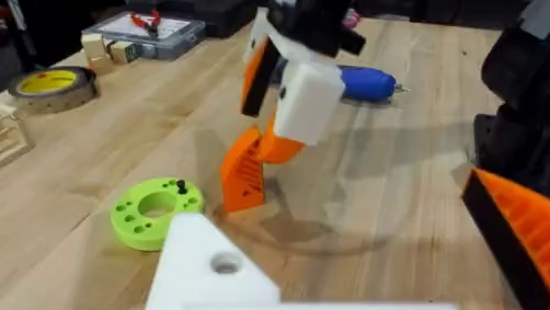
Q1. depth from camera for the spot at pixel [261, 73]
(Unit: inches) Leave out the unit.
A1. 15

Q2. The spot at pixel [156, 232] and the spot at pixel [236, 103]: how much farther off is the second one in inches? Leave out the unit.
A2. 9

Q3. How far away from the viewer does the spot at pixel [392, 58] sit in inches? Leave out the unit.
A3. 29

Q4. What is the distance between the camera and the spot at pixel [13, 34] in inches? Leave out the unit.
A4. 95

